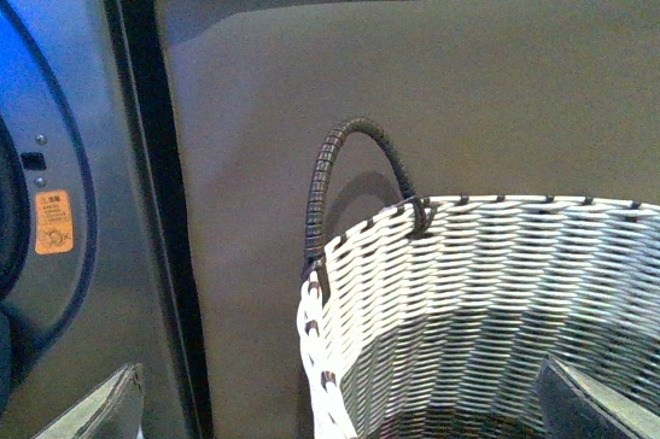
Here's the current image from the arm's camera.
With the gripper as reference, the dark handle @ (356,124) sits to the right.
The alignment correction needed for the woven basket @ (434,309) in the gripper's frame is 13.1 centimetres to the right and 19.8 centimetres down.
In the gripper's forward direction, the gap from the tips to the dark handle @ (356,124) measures 26.2 centimetres.
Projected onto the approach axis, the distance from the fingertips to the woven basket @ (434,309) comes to 30.1 centimetres.
